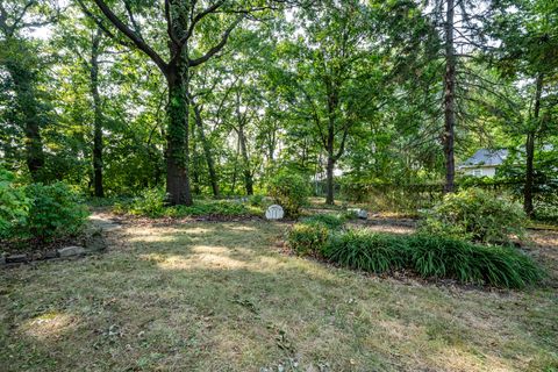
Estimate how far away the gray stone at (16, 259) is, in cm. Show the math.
Edges: (5, 259), (27, 258)
Physical span ≈ 32.3 cm
Span in the image = sqrt((27 - 5)^2 + (259 - 258)^2) = 22 px
Focal length ≈ 240 px
Depth = focal length * physical span / span in the image = 240 * 32.3 / 22 = 352.4 cm
